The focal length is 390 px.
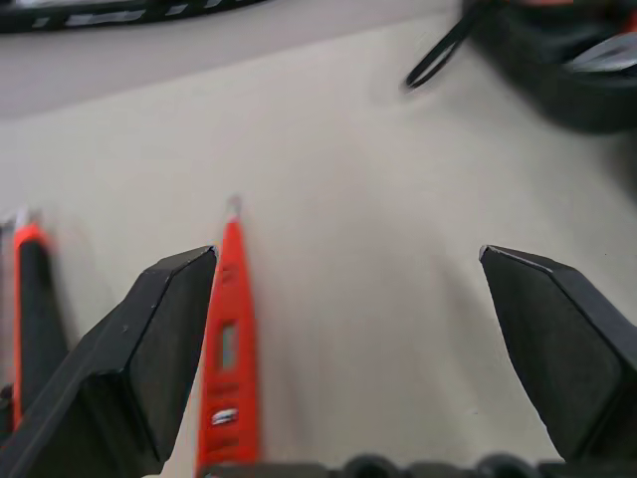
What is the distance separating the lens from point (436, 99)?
20.7cm

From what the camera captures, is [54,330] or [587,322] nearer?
[587,322]

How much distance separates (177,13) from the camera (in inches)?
11.19

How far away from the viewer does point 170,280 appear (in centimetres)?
7.3

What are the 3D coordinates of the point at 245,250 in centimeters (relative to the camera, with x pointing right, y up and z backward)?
(-3.1, -0.3, -16.5)

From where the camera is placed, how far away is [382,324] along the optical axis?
13.9cm

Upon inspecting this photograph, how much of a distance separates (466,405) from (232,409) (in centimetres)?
7.2

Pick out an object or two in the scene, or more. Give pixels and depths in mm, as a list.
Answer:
- slim orange tester (223,338): 140 mm

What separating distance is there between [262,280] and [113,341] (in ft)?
0.313

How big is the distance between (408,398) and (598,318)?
0.070 metres

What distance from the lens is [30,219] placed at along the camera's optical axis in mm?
191

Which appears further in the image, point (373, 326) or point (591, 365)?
point (373, 326)

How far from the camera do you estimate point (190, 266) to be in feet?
0.272

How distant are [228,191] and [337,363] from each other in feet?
0.326

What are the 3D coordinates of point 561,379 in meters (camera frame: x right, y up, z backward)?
(0.045, -0.025, -0.072)

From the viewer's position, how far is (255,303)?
0.150 meters

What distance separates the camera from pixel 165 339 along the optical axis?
69 mm

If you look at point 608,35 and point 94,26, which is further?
point 94,26
